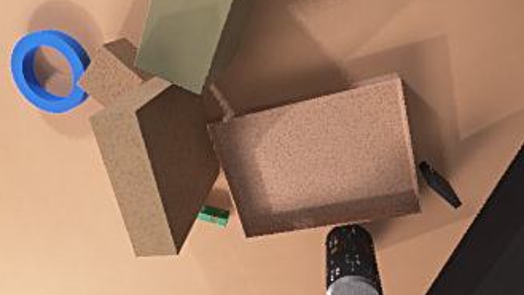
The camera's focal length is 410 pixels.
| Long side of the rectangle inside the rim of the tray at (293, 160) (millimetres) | 235 millimeters |
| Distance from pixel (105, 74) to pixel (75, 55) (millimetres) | 75 millimeters |
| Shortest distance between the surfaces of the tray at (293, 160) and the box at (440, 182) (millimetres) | 7 millimeters |
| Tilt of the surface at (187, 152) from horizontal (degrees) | 90 deg |
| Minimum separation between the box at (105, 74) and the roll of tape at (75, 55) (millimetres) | 10 millimeters |
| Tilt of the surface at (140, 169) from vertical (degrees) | 90 deg |
